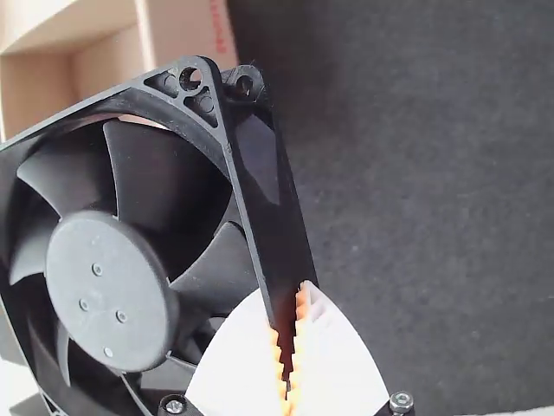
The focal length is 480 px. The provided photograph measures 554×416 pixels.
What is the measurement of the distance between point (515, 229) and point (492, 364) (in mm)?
93

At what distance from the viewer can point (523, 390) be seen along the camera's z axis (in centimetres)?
26.6

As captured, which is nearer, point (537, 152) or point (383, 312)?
point (537, 152)

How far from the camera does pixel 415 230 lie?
279 millimetres

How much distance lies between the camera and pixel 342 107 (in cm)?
28.2

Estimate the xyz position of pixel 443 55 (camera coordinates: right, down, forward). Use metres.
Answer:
(0.093, -0.094, 0.248)

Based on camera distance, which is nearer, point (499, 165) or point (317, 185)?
point (499, 165)

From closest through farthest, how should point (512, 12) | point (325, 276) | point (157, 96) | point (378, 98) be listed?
point (157, 96) → point (512, 12) → point (378, 98) → point (325, 276)

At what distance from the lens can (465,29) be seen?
0.238 metres

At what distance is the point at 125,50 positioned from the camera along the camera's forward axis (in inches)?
13.54

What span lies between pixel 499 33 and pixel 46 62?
0.344 meters

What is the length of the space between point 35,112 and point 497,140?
13.27 inches

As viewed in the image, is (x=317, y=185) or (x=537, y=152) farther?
(x=317, y=185)

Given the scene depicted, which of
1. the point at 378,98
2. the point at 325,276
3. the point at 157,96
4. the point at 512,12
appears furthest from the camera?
the point at 325,276

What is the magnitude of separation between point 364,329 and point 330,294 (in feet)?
0.112

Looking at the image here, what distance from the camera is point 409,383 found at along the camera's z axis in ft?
0.995

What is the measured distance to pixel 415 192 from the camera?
10.81 inches

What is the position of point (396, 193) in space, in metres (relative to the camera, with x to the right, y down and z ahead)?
(0.068, -0.015, 0.280)

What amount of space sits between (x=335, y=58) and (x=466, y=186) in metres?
0.110

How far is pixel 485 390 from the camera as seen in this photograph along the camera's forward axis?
0.279m

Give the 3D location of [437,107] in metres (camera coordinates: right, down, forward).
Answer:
(0.089, -0.065, 0.258)

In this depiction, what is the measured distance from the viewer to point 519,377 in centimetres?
26.5

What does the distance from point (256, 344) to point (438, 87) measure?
19.4cm
